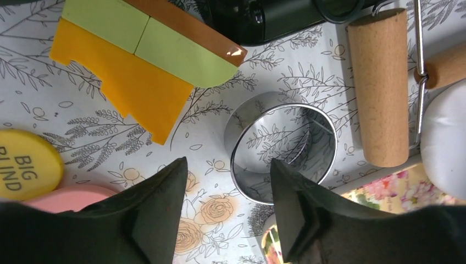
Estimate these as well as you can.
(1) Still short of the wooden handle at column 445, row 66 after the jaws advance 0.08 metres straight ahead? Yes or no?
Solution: no
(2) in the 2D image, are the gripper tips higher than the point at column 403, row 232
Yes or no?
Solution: yes
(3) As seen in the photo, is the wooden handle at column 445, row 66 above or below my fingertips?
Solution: above
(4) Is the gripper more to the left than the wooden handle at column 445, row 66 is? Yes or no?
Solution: yes
